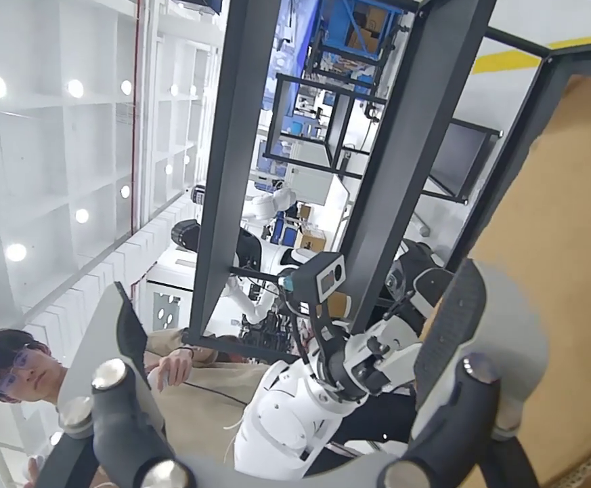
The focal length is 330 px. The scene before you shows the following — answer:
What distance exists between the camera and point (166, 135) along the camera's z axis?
203.92 inches

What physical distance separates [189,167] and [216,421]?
18.008 ft

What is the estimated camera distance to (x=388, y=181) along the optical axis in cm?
64.1

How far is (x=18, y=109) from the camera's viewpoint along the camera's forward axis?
323.1 centimetres

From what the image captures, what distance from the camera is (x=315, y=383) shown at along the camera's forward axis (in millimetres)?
333

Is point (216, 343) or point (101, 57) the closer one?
point (216, 343)

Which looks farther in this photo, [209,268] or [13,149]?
[13,149]

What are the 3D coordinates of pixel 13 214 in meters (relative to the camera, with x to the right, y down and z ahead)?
(-3.063, -0.306, 3.490)

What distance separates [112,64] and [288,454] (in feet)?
17.07

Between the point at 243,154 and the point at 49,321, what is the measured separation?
4312 millimetres

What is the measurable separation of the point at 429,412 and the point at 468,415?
11 millimetres

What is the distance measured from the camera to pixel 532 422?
14.5 cm

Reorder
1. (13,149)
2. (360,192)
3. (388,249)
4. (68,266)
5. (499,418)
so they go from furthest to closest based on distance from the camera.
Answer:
(68,266), (13,149), (360,192), (388,249), (499,418)

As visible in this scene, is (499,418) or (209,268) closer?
(499,418)

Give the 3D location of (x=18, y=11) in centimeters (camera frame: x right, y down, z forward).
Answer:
(-266.7, -222.4, 296.1)

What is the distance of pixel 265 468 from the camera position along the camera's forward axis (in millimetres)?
388

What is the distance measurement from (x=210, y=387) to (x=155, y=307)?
12.722 ft

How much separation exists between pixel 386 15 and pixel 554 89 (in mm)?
2550

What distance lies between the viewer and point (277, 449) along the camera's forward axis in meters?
0.38

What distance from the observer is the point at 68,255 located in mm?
4303

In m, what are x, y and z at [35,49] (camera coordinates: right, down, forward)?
(-2.695, -2.005, 3.257)

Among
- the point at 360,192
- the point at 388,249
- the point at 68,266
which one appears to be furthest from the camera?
the point at 68,266

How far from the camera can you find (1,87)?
118.84 inches
